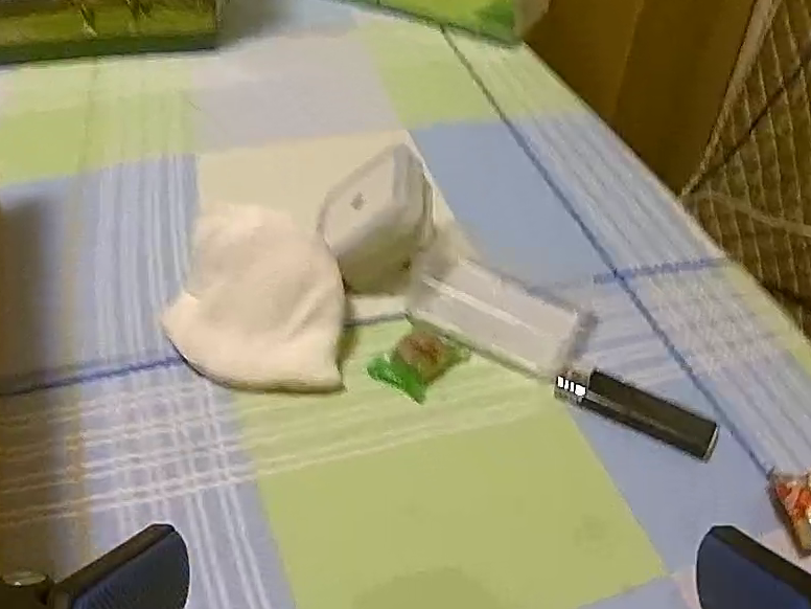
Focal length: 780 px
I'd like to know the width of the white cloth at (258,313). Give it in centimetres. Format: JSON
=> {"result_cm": 7.8}
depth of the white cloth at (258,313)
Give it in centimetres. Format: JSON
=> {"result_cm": 35.0}
